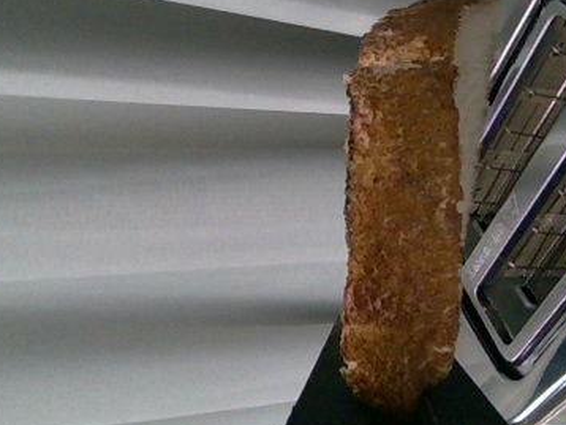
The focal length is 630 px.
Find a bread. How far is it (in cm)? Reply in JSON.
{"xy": [418, 86], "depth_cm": 7.7}
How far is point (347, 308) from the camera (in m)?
0.08
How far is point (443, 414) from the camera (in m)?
0.07
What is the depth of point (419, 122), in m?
0.08
